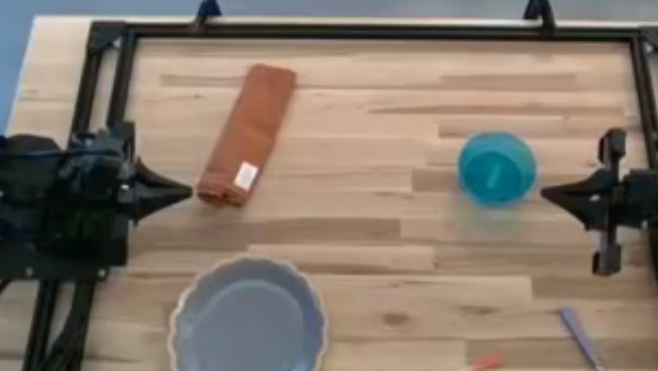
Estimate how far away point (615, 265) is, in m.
0.818
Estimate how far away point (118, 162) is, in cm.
80.1
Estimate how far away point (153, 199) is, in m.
0.859
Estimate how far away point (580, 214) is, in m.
0.880
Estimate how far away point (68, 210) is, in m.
0.833
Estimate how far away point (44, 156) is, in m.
0.755
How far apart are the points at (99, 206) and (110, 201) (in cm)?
1.4
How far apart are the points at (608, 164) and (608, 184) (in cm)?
3.5
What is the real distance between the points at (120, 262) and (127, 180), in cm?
10.7
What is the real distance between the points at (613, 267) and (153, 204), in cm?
56.6
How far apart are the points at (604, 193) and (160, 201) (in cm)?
55.8
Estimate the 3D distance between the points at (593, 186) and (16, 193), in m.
0.675
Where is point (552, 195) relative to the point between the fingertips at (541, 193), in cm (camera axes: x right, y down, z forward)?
1.1, 0.2, -0.9
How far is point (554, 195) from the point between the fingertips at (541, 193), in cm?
1.7
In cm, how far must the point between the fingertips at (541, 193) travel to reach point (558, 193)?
2.1
